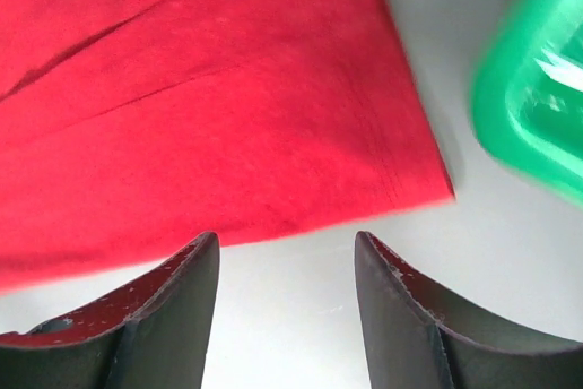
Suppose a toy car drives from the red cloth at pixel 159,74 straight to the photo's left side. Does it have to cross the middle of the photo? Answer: No
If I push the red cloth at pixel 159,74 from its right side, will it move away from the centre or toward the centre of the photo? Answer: Away from the centre
